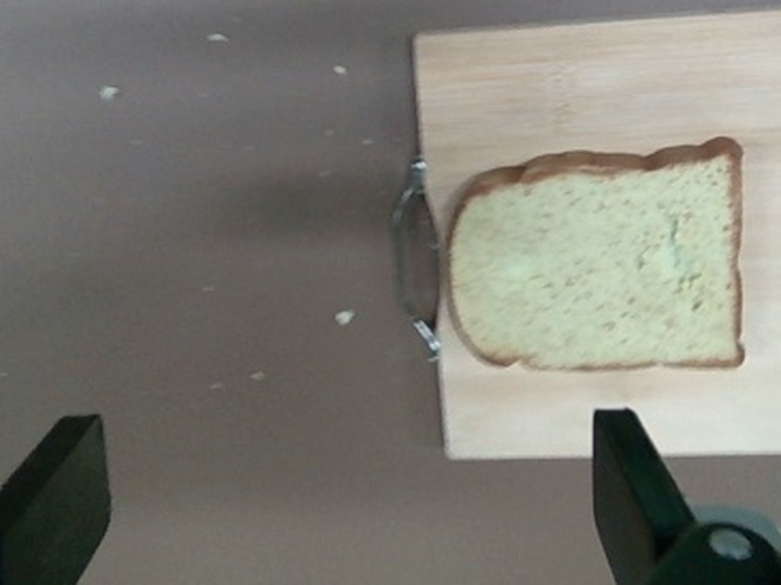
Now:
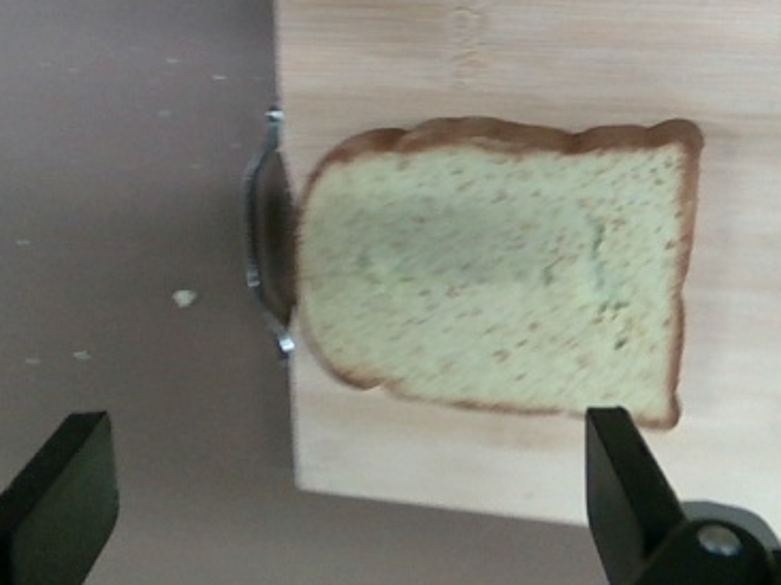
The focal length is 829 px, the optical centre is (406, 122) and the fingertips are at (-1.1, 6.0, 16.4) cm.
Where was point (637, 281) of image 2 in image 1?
[704, 258]
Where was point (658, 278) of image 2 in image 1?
[719, 254]
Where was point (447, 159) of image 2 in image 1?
[560, 184]
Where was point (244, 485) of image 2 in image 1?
[402, 464]
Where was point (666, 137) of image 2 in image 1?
[716, 151]
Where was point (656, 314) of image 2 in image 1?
[720, 281]
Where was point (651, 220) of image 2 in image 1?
[711, 212]
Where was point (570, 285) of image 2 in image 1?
[656, 266]
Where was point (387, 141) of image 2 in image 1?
[514, 176]
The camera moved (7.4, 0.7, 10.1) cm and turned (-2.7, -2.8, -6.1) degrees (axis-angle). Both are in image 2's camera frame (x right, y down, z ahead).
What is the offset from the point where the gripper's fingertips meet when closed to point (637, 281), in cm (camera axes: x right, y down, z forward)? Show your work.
Match in image 1: (704, 258)
Lens distortion: small
Corrected for the turn = (704, 258) rotated by (2.7, 2.8, 6.1) degrees = (734, 254)
Shift in x = 734 - 637 = 97 px
Pixels from centre = 734 - 406 = 328 px
Depth = (focal length * move right - pixels from centre * move ahead) / shift = (829 * 7.4 - 328 * 10.1) / 97 = (6134.6 - 3312.8) / 97 = 2821.8 / 97 = 29.1 cm
Right of the camera = (x - centre x) * depth / focal length = (637 - 406) * 29.1 / 829 = 8.1 cm
Down from the camera = (y - centre y) * depth / focal length = (281 - 122) * 29.1 / 829 = 5.6 cm
From the fingertips = (right, down, depth) - fingertips = (8.1, 5.6, 29.1) - (-1.1, 6.0, 16.4) = (9.2, -0.4, 12.7) cm
Between the fingers? no
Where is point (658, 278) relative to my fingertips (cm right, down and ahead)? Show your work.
Match in image 1: (719, 254)
Lens distortion: small
Corrected for the turn = (719, 254) rotated by (2.7, 2.8, 6.1) degrees = (750, 251)
Shift in x = 750 - 658 = 92 px
Pixels from centre = 750 - 406 = 344 px
Depth = (focal length * move right - pixels from centre * move ahead) / shift = (829 * 7.4 - 344 * 10.1) / 92 = (6134.6 - 3474.4) / 92 = 2660.2 / 92 = 28.9 cm
Right of the camera = (x - centre x) * depth / focal length = (658 - 406) * 28.9 / 829 = 8.8 cm
Down from the camera = (y - centre y) * depth / focal length = (278 - 122) * 28.9 / 829 = 5.4 cm
From the fingertips = (right, down, depth) - fingertips = (8.8, 5.4, 28.9) - (-1.1, 6.0, 16.4) = (9.9, -0.6, 12.5) cm
Between the fingers? no
